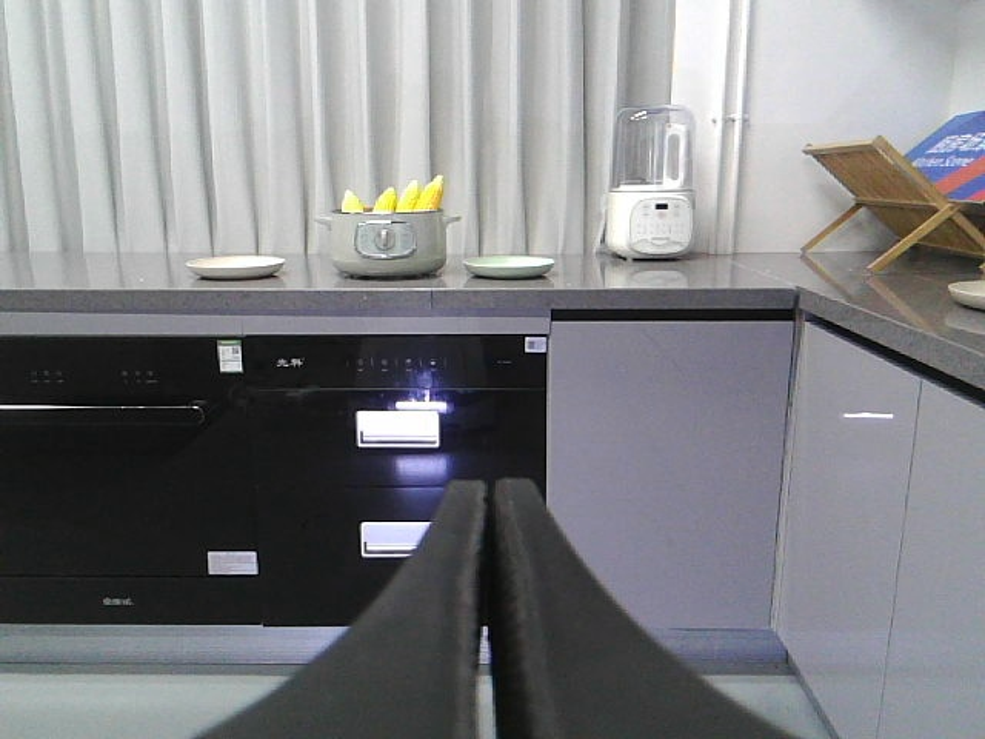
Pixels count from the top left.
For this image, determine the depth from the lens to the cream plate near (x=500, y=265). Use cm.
around 162.5 cm

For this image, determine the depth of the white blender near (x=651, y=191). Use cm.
around 184.2 cm

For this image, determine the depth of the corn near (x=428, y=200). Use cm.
around 163.0 cm

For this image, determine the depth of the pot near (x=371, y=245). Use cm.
around 151.8 cm

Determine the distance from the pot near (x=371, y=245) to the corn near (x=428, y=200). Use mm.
around 188 mm

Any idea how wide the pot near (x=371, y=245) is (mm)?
around 126 mm

